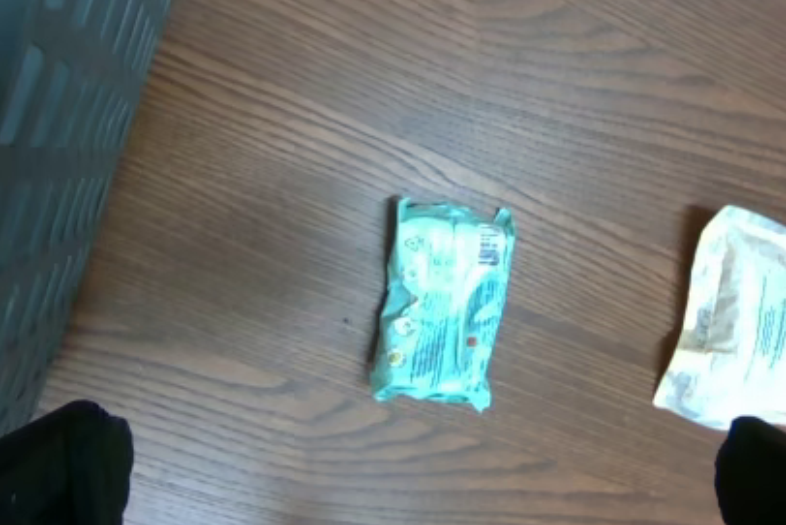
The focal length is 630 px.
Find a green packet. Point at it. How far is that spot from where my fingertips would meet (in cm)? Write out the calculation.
Where the fingertips would meet: pixel (414, 441), depth ≈ 9.5 cm
Green packet: pixel (450, 262), depth ≈ 37.6 cm
Forward = object depth - fingertip depth = 37.6 - 9.5 = 28.1 cm
Right of the fingertips ≈ 1.9 cm
Down from the fingertips ≈ -0.8 cm
Straight-line distance = √(forward² + right² + down²) = √(28.1² + 1.9² + (-0.8)²) = 28.2 cm
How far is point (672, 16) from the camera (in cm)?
41.9
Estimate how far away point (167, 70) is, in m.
0.36
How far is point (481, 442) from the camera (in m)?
0.41
